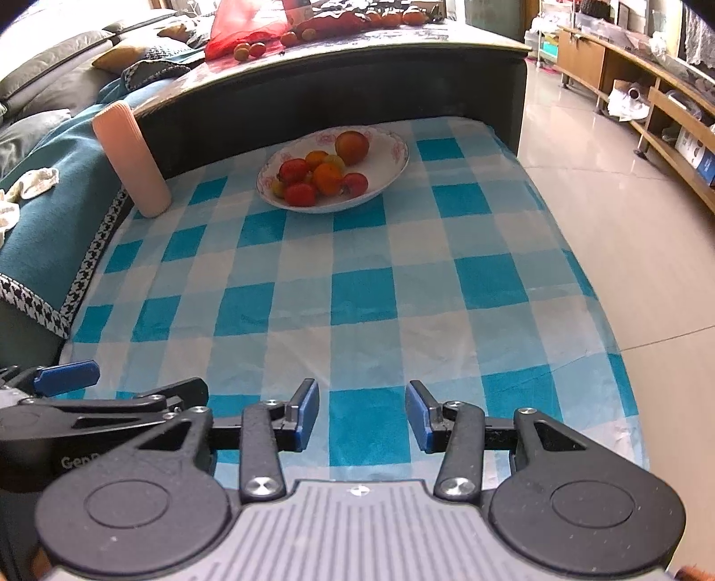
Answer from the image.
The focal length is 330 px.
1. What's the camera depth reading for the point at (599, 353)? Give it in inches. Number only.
8.5
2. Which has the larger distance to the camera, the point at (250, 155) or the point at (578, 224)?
point at (578, 224)
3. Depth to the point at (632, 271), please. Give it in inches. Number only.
22.9
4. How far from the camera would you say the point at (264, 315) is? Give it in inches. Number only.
11.5
